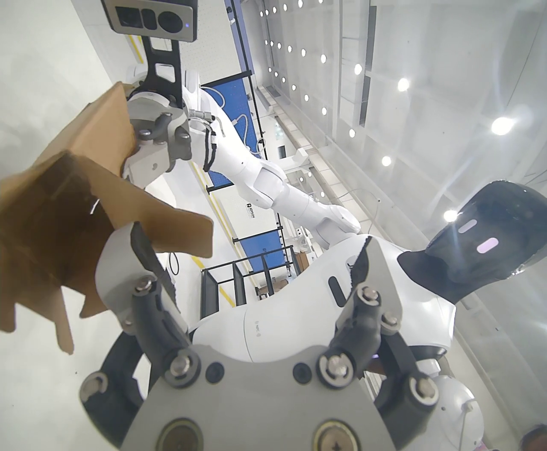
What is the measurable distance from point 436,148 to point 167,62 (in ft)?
14.399

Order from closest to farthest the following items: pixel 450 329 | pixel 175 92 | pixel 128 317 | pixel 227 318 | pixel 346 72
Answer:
pixel 128 317, pixel 175 92, pixel 450 329, pixel 227 318, pixel 346 72

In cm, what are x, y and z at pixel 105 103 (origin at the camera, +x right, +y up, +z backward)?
(-8.5, 6.8, -10.6)

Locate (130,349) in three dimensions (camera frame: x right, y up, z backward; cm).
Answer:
(-5.0, -4.6, -7.6)

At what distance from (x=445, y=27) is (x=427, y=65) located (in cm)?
49.7

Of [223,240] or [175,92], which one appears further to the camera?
[223,240]

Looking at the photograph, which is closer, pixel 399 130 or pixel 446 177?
pixel 446 177

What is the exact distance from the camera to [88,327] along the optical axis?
0.277m

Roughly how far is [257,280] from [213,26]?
12.567 feet

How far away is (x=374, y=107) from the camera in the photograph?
13.129ft

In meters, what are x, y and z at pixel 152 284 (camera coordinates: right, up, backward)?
(-0.043, -0.022, -0.080)

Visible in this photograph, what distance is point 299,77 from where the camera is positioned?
230.02 inches

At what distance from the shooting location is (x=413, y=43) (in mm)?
2873

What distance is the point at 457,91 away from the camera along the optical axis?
2613mm

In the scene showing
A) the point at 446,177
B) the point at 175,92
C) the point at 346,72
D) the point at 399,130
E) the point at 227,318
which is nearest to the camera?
the point at 175,92

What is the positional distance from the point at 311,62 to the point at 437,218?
15.797ft

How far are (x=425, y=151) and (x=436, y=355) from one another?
4241 millimetres

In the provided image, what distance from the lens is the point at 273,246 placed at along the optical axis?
407.1 cm

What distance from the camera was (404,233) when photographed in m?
4.345

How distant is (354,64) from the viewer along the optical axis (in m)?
4.047

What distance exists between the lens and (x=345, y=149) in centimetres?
532.7

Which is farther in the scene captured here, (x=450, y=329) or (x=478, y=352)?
(x=478, y=352)

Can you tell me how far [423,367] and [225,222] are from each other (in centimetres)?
377.3
